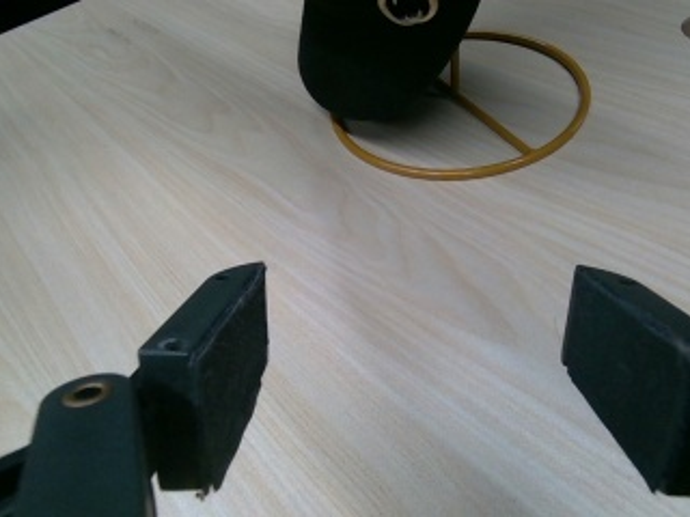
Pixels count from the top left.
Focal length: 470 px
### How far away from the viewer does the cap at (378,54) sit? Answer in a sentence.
I'd say 9.0 in.

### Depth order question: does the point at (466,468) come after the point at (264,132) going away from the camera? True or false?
false

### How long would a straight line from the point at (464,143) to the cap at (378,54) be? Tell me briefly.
About 2.9 in, straight-line.

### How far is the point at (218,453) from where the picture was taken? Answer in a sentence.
The point at (218,453) sits about 2.9 in away.

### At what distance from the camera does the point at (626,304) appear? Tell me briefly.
3.1 in, roughly.

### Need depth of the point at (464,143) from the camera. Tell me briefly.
10.5 in or so.

